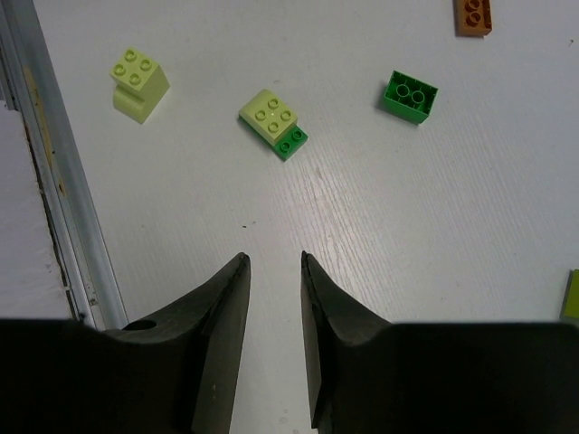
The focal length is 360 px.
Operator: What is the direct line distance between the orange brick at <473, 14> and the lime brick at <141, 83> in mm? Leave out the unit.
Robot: 348
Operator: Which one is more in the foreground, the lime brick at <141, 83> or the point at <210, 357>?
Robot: point at <210, 357>
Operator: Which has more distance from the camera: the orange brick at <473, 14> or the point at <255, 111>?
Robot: orange brick at <473, 14>
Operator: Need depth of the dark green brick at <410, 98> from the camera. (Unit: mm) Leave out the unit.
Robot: 342
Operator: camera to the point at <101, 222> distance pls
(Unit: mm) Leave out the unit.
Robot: 325
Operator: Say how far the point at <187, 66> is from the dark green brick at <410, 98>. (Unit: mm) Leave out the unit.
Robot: 222
